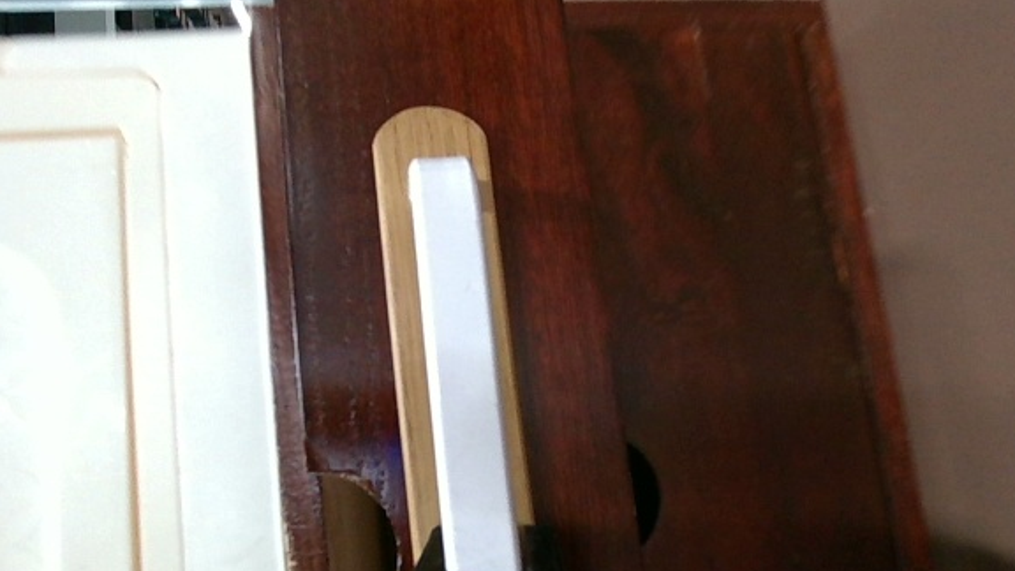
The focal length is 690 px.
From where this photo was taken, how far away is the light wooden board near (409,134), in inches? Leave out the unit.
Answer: 6.7
